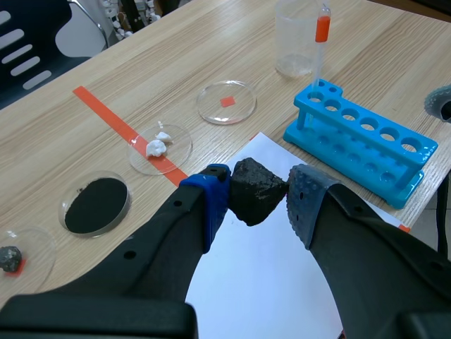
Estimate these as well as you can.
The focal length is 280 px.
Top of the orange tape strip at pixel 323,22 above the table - 15 centimeters
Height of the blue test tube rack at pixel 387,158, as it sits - 7 centimeters
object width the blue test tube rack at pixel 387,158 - 8 centimeters
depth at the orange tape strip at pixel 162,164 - 37 centimeters
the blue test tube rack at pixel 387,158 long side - 16 centimeters
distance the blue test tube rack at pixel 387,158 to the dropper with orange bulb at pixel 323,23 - 17 centimeters
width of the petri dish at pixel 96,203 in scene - 9 centimeters
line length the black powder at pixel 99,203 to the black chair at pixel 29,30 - 88 centimeters
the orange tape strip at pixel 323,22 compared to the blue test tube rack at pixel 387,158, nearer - the orange tape strip
